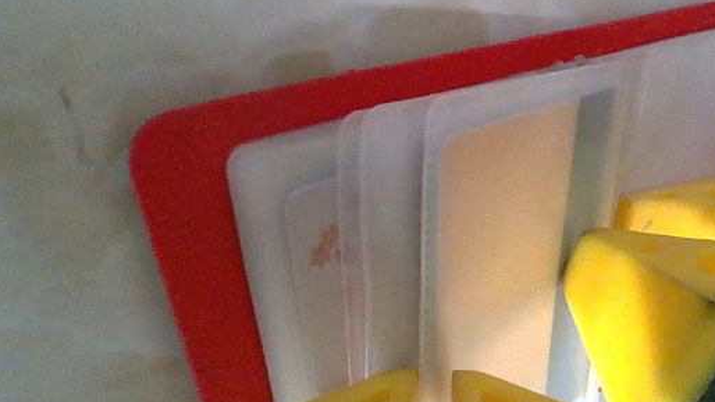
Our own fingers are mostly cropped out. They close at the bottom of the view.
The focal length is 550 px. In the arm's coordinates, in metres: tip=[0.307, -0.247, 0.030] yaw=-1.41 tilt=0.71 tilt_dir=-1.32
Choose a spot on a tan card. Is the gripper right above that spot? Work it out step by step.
Tan card: pixel (505, 235)
Spot straight below the gripper: (419, 381)
Offset right in the image ≈ 0.023 m
Offset up in the image ≈ 0.021 m
Image right, in the arm's axes = (cos(yaw), sin(yaw)) = (cos(-1.41), sin(-1.41)) = (0.160, -0.987)
Image up, in the arm's axes = (-sin(yaw), cos(yaw)) = (0.987, 0.160)
Move = offset right × image right + offset up × image up = 0.023 × (0.160, -0.987) + 0.021 × (0.987, 0.160) = (0.024, -0.019) m
Goal = tip + move = (0.307, -0.247) + (0.024, -0.019) = (0.331, -0.266) m
Length of the move = √(0.024² + (-0.019)²) = 0.031 m
Lined up (within 0.02 m)? 0.031 ≥ 0.02, so no
